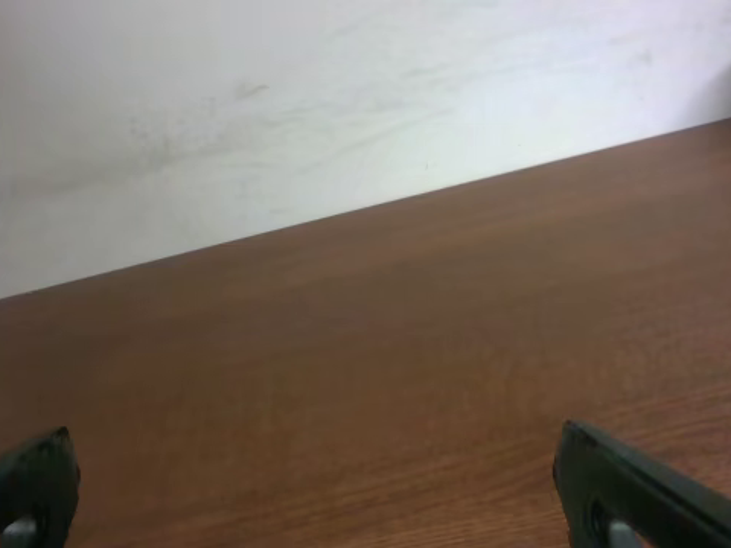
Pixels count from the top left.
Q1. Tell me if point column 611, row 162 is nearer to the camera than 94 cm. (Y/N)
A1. Y

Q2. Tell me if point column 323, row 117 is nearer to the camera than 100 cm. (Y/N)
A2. Y

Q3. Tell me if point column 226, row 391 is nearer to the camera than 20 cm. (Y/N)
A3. N

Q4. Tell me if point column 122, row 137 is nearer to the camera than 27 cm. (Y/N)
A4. N

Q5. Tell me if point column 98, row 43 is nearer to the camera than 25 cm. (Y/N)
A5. N

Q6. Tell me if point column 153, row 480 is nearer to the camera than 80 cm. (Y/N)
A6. Y

